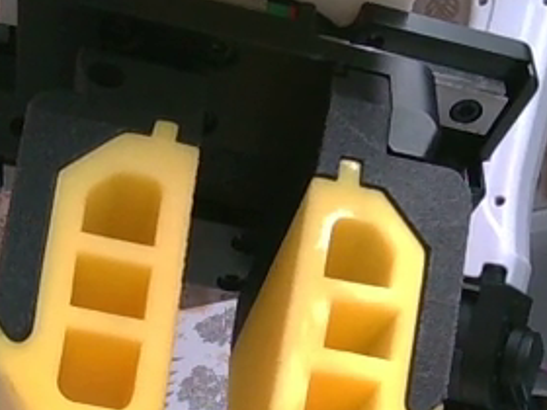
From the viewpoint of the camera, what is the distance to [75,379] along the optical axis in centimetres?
10.9

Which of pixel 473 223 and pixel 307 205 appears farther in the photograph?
pixel 473 223

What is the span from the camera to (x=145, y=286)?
0.111m

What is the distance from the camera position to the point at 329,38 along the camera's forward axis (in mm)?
139

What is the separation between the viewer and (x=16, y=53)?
132mm

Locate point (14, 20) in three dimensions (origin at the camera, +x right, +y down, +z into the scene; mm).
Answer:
(-45, -32, 133)

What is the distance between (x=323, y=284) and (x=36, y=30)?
0.209 ft

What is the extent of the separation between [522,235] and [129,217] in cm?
33.6

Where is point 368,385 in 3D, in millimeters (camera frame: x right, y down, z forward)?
(14, 27, 113)

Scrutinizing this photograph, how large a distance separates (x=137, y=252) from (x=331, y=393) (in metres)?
0.036

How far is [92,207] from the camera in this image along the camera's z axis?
0.373 feet

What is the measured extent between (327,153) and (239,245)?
1.77 inches

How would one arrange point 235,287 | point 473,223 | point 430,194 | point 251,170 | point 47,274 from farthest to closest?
point 473,223, point 235,287, point 251,170, point 430,194, point 47,274

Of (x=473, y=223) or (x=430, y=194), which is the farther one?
(x=473, y=223)

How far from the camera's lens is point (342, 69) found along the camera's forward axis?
13.4 cm

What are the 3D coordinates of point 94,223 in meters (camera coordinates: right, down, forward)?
(-0.027, 0.003, 0.115)

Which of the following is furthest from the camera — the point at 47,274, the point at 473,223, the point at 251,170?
the point at 473,223

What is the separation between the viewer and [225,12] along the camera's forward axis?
13.4cm

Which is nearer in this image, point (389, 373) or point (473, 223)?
point (389, 373)

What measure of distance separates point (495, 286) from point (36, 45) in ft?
1.066

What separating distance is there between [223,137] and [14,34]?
1.64 inches

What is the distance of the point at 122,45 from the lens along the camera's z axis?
13.0cm

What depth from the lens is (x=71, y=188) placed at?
0.365 feet
